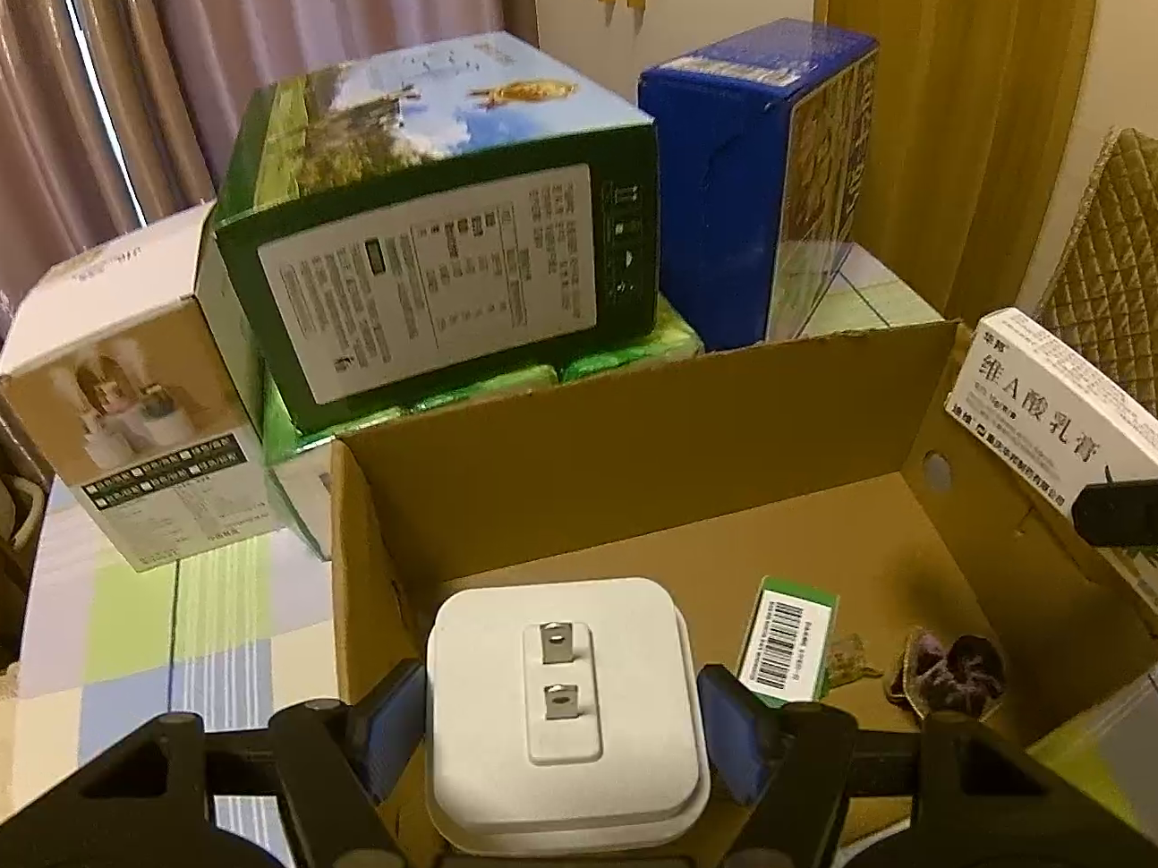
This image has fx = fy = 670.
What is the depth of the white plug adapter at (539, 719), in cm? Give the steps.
Real span ≈ 5.6 cm
Opposite edges: (429, 727), (699, 709)
Span in the image = √((699 − 429)² + (727 − 709)²) = 271 px
Distance from the camera = focal length × real span / span in the image = 670 × 5.6 / 271 = 13.8 cm
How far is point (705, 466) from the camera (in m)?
0.36
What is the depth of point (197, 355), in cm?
30.5
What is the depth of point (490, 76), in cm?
32.9
